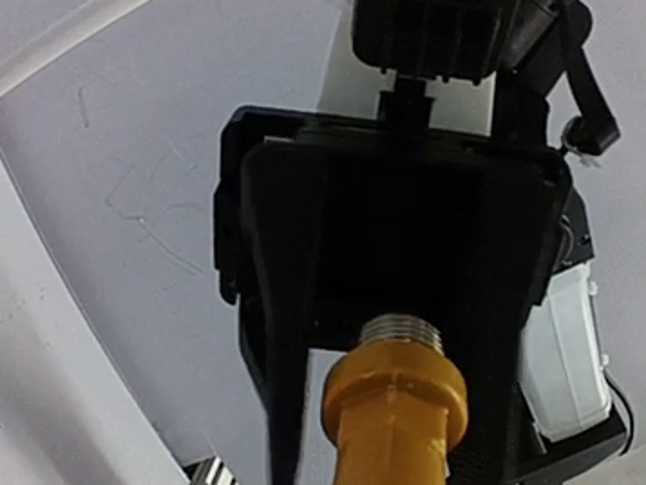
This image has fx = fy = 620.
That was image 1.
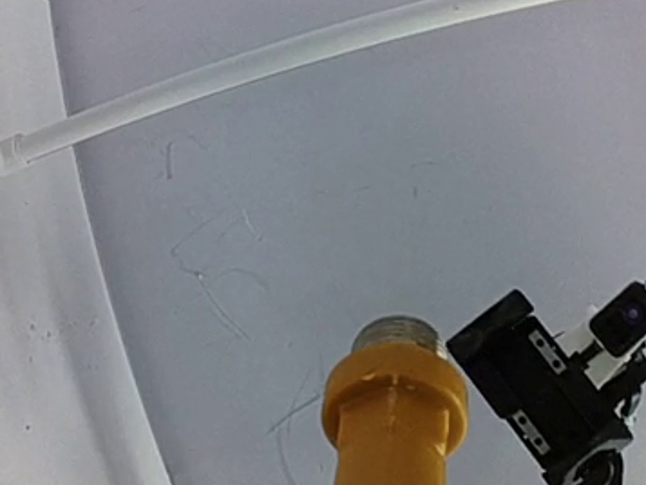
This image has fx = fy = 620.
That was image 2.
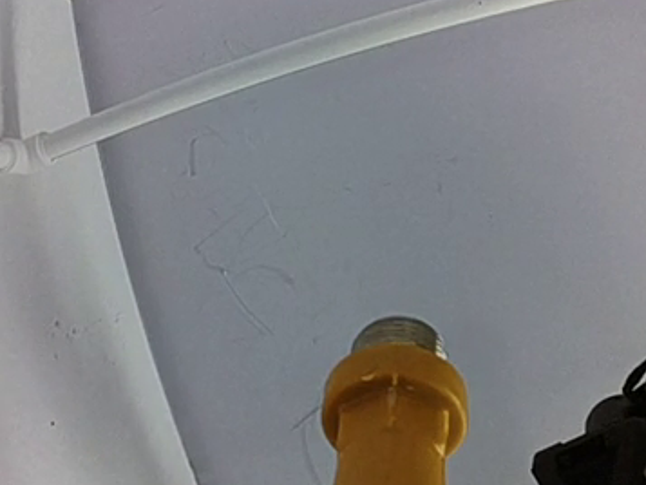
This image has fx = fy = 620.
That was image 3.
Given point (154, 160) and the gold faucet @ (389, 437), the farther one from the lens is point (154, 160).
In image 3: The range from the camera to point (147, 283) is 75.1 centimetres.
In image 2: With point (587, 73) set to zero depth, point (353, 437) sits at -51.8 centimetres.
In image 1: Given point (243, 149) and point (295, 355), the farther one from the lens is point (243, 149).
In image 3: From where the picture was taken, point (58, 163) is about 64.8 centimetres away.
